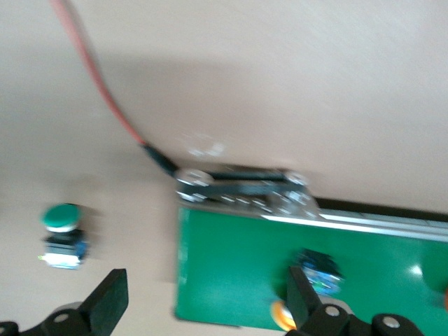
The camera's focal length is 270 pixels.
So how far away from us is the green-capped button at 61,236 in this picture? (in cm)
31.7 cm.

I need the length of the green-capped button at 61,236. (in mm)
82 mm.

